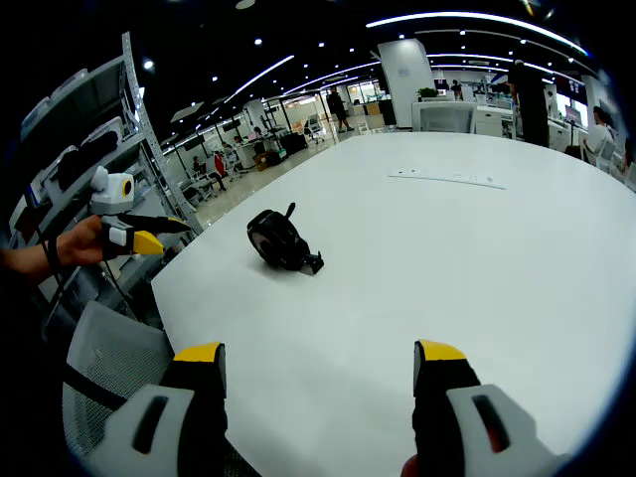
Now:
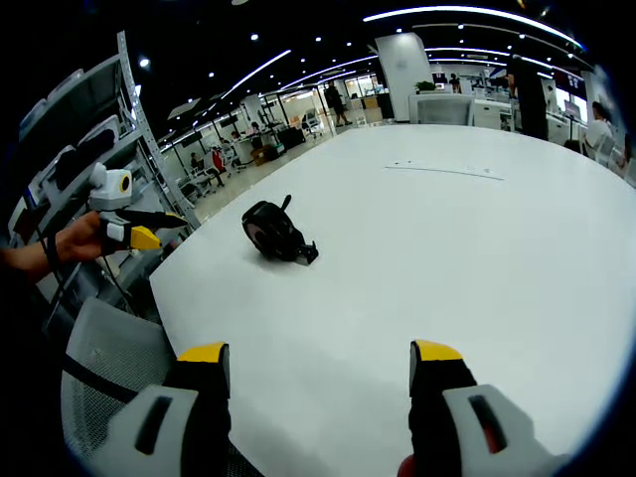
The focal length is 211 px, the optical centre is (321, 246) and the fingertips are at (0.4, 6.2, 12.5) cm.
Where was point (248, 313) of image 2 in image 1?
[252, 320]
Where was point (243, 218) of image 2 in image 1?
[249, 226]
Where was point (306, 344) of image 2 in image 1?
[310, 351]
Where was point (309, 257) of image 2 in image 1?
[315, 267]
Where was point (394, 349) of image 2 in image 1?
[395, 355]
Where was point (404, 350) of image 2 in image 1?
[406, 355]
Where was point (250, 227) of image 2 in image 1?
[256, 235]
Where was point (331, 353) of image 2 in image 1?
[334, 359]
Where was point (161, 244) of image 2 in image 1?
[164, 249]
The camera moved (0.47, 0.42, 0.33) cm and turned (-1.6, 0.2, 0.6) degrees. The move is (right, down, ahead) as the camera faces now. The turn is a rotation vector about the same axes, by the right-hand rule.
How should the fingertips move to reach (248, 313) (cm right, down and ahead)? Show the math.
Match in image 1: (252, 320)
Lens distortion: small
With the camera's turn undone = (252, 320) rotated by (1.6, -0.2, -0.6) degrees = (253, 314)
Parallax in x = 253 - 248 = 5 px, too small to triangulate
Estimated depth ≈ 25.9 cm
Right of the camera ≈ -9.7 cm
Down from the camera ≈ 9.0 cm
From the fingertips = (right, down, depth) - fingertips = (-9.7, 9.0, 25.9) - (0.4, 6.2, 12.5) = (-10.1, 2.8, 13.4) cm
If I closed now, would that point be between the fingertips? no
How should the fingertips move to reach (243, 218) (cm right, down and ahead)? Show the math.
Match in image 1: (249, 226)
Lens distortion: small
With the camera's turn undone = (249, 226) rotated by (1.6, -0.2, -0.6) degrees = (248, 221)
Parallax in x = 248 - 243 = 5 px, too small to triangulate
Estimated depth ≈ 30.5 cm
Right of the camera ≈ -11.9 cm
Down from the camera ≈ -4.3 cm
From the fingertips = (right, down, depth) - fingertips = (-11.9, -4.3, 30.5) - (0.4, 6.2, 12.5) = (-12.3, -10.5, 18.0) cm
If I closed now, would that point be between the fingertips? no
